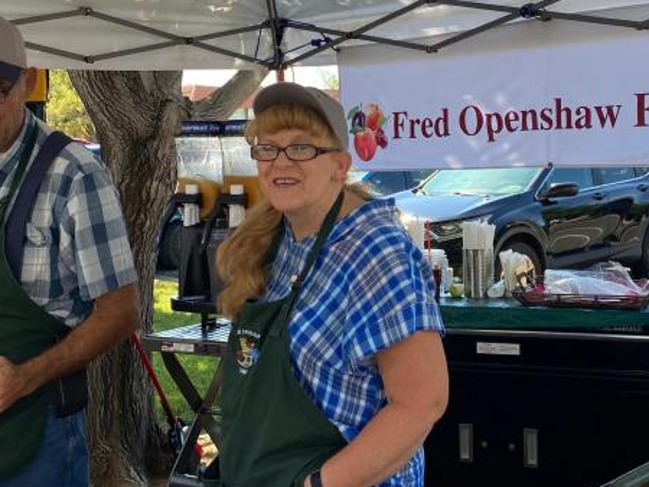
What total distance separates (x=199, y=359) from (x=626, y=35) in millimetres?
5106

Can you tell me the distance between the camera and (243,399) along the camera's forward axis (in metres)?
1.98

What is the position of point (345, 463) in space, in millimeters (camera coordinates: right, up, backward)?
(40, -399, -1845)

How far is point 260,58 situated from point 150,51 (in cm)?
51

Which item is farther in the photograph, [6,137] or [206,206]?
[206,206]

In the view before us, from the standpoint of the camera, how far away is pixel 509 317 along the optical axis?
13.6ft

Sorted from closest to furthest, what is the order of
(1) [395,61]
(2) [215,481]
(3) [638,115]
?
(2) [215,481] → (3) [638,115] → (1) [395,61]

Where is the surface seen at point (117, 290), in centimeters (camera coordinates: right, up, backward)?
(-50, -11, -246)

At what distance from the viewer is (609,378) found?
3980 millimetres

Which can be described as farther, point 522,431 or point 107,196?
point 522,431

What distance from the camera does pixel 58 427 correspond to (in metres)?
2.44

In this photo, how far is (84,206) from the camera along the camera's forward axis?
2.41m

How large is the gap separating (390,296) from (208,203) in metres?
2.60

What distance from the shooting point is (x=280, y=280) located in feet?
6.80

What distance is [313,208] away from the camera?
2.04 meters

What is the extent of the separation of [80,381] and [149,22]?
213 cm

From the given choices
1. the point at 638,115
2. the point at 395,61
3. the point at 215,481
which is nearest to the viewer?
the point at 215,481

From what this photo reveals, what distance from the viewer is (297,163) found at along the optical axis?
2.01 meters

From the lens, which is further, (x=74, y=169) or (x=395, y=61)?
(x=395, y=61)

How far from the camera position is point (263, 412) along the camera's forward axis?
1.94m

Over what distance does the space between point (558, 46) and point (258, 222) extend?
2.18 metres

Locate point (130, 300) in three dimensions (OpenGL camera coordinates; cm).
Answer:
(-47, -14, -248)

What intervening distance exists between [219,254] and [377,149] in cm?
261
